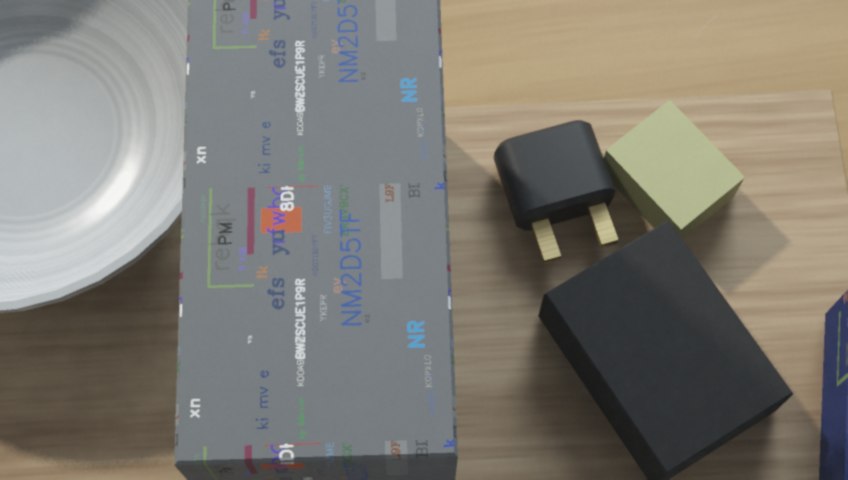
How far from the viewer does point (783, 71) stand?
0.554 m

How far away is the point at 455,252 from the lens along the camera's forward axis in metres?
0.528

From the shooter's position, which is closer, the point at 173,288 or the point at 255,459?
the point at 255,459

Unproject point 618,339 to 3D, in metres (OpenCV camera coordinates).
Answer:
(0.067, 0.034, 0.487)

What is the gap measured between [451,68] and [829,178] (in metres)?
0.151

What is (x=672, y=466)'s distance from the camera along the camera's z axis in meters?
0.472

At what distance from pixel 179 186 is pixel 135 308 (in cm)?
4.8

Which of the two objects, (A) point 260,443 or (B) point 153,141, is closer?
(A) point 260,443

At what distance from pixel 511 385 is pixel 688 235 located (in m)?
0.089

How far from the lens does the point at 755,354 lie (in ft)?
1.592

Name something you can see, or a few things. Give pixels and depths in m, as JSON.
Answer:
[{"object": "block", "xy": [671, 171], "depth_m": 0.517}, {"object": "charger", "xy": [556, 182], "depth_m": 0.516}]

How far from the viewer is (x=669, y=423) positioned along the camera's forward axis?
1.566ft

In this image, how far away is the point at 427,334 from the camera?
30.4cm

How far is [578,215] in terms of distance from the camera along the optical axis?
0.528 m

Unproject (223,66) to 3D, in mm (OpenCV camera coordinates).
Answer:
(-46, -40, 325)

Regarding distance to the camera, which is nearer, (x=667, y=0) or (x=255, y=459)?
(x=255, y=459)

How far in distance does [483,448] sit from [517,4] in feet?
0.588

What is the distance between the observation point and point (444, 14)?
56.2cm
